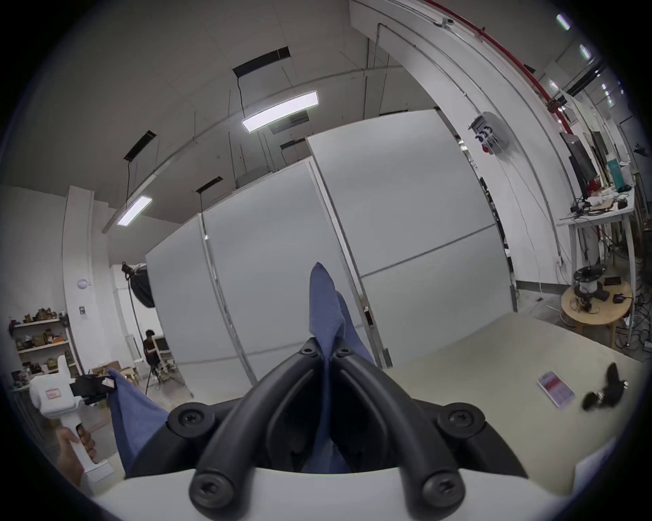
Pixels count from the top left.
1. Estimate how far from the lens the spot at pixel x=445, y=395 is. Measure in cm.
about 47.5 cm
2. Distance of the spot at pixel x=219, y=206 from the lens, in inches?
about 55.2 in
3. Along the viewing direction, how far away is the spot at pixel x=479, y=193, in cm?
about 114.0 cm
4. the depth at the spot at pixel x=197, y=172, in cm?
about 511.6 cm
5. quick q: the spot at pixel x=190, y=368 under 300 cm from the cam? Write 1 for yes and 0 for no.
1
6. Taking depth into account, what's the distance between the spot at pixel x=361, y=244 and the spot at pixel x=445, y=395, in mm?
about 970 mm
